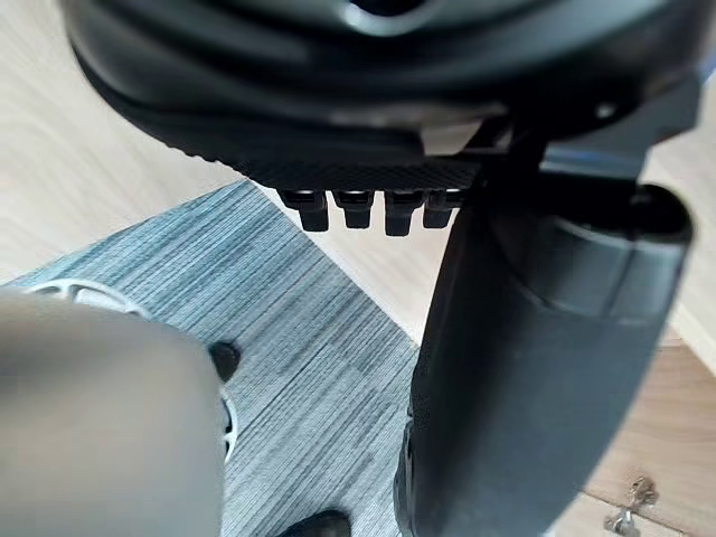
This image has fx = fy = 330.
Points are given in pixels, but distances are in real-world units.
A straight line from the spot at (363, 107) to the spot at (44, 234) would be 0.58m long.
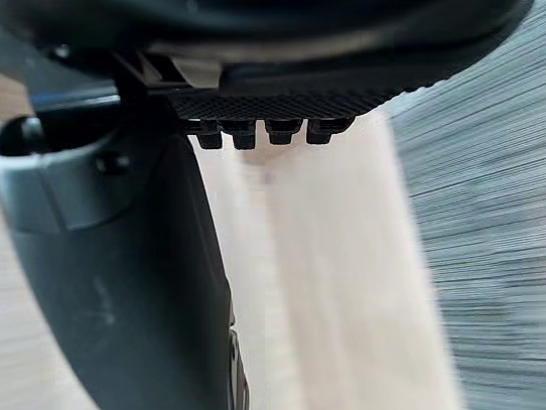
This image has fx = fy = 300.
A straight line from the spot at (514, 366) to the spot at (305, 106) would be 0.70m long.
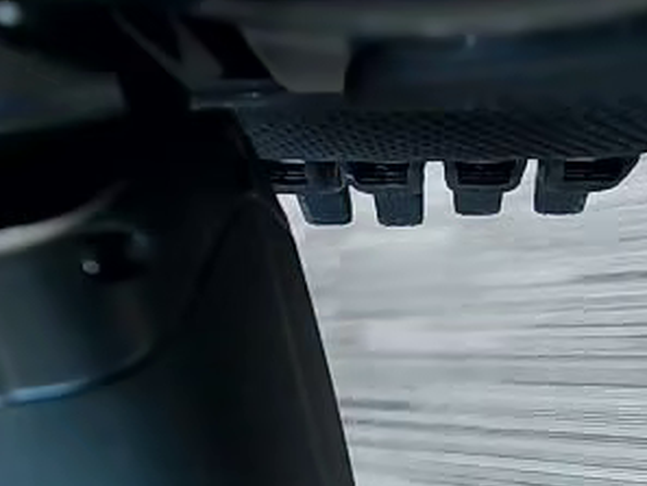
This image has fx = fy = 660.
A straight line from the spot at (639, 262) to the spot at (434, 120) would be 0.59m long.
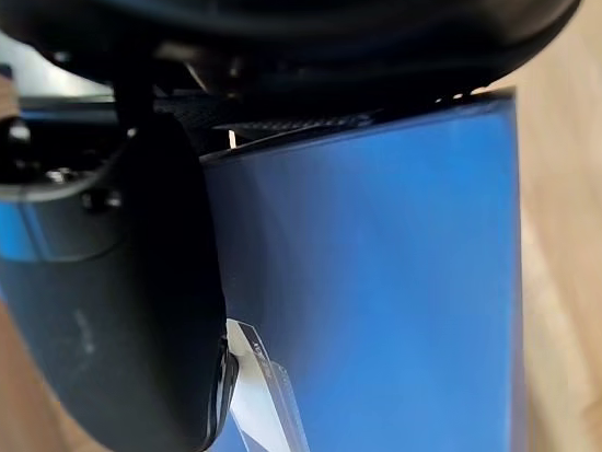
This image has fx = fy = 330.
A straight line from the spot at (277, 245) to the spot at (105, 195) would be 0.04m long.
